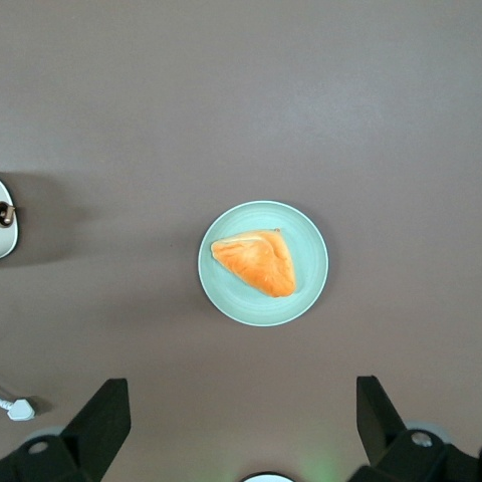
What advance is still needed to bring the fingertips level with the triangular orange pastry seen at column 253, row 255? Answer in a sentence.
The remaining forward travel before the fingers are even with the triangular orange pastry seen at column 253, row 255 is 41.6 cm.
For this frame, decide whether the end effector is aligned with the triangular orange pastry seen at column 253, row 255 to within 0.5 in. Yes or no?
no
